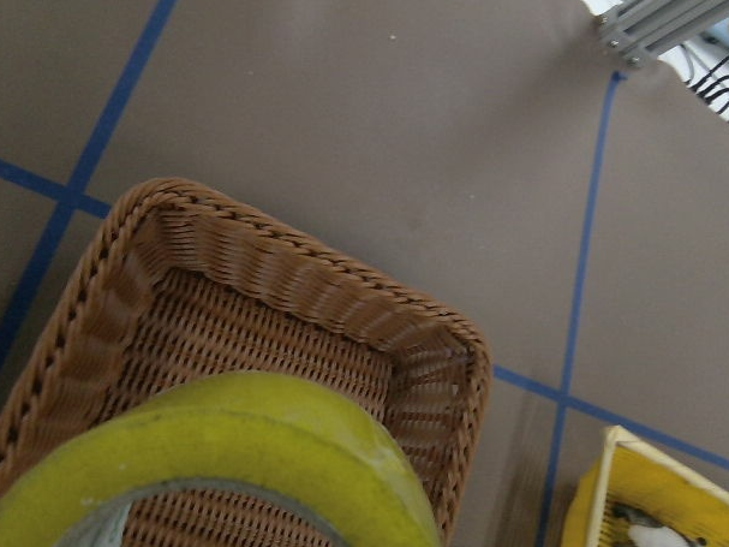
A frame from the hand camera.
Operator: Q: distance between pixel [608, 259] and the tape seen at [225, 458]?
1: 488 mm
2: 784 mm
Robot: 1
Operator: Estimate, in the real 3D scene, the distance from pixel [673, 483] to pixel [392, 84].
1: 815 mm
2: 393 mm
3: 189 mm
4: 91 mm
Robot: 2
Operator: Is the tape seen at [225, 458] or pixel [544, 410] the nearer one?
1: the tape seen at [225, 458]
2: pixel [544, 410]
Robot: 1
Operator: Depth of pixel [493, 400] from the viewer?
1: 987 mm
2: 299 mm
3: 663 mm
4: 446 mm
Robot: 4
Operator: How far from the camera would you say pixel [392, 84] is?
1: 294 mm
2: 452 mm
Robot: 2
